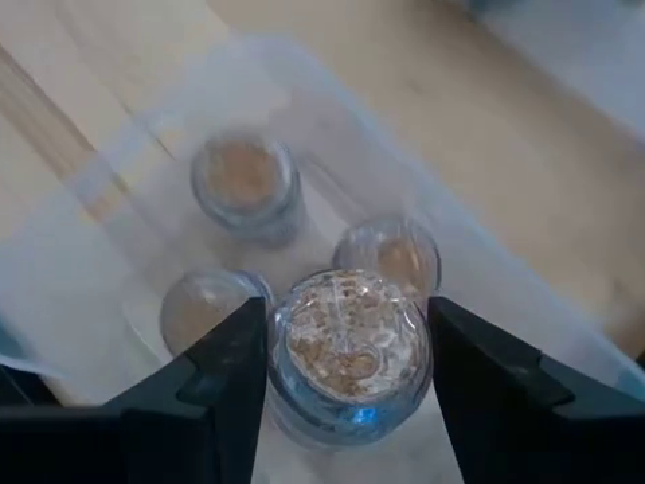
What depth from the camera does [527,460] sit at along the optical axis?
0.059 metres

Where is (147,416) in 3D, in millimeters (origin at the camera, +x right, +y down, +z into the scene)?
(-15, 15, 36)

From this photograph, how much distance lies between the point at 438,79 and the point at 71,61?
0.191 meters

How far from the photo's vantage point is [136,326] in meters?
0.214

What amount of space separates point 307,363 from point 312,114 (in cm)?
16.2

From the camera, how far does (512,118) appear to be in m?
0.219

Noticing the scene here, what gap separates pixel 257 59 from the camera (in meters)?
0.224

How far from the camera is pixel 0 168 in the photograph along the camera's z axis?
8.73 inches

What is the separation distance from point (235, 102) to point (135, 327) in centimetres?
12.4

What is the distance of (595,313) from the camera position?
0.687ft

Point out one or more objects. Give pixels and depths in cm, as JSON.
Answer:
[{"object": "small round greyish-silver spice jar", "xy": [346, 346], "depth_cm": 8.7}]

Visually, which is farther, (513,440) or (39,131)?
(39,131)

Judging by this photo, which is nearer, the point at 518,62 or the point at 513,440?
the point at 513,440

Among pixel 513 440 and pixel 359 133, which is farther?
pixel 359 133

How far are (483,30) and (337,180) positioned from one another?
10.7cm

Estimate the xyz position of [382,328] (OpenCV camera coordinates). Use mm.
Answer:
(12, 18, 90)

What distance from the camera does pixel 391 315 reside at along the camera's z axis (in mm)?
92

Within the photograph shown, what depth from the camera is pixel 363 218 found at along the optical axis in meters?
0.215
